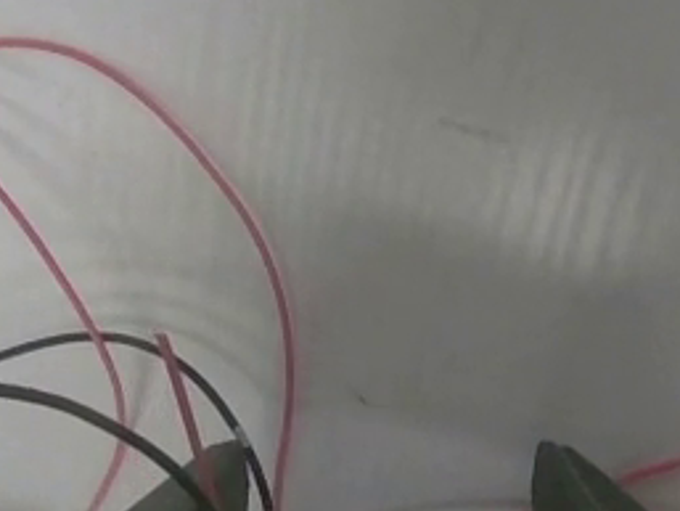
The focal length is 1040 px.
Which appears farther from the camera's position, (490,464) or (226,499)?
(490,464)

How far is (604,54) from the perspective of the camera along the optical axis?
0.155 meters

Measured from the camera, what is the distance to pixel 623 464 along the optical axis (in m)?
0.154

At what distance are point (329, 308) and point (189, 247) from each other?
27mm

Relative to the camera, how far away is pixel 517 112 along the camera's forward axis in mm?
159

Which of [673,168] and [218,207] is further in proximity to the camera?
[218,207]

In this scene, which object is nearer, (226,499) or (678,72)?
(226,499)

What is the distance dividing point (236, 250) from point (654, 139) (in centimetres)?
6.9

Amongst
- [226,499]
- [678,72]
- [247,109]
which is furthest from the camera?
[247,109]

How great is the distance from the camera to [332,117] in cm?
16.8

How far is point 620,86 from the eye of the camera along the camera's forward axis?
0.155 meters

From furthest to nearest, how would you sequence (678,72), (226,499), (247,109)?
(247,109) > (678,72) > (226,499)

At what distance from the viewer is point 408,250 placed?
165 mm

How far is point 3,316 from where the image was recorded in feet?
0.615

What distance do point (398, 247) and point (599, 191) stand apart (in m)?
0.032

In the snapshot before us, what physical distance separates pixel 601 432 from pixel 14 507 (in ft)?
0.349

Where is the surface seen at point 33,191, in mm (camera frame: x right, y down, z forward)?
(-53, -11, 185)

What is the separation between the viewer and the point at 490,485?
0.528 ft

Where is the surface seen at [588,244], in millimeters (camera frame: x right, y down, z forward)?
(38, -2, 156)

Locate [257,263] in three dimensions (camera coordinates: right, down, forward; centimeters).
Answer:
(-1.3, 0.1, 17.3)

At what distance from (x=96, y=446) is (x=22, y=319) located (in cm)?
2.6

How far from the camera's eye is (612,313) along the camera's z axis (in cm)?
15.5
